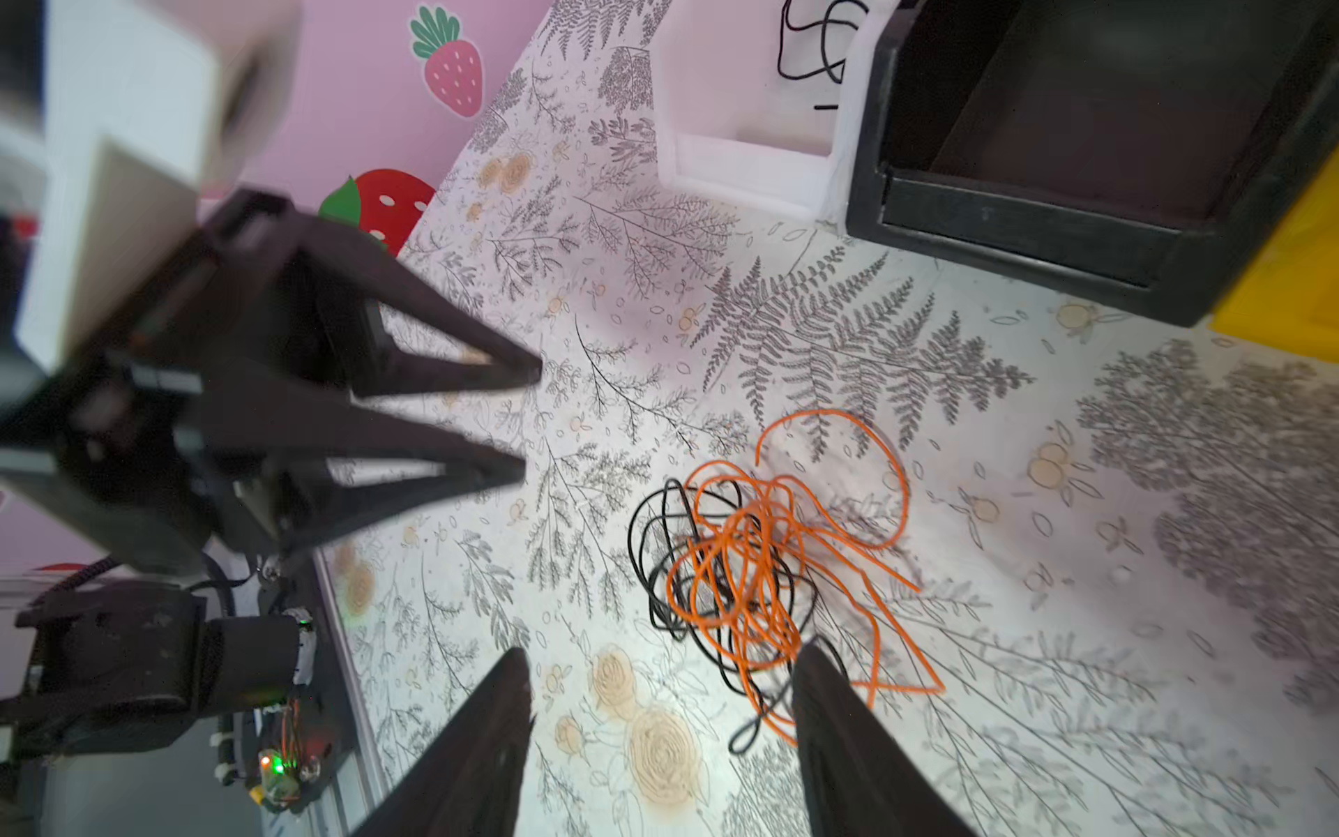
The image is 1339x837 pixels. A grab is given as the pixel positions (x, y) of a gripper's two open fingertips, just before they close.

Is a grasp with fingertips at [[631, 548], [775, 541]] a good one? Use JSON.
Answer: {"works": false, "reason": "slips"}

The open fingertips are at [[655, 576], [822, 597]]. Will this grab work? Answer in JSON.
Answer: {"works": true}

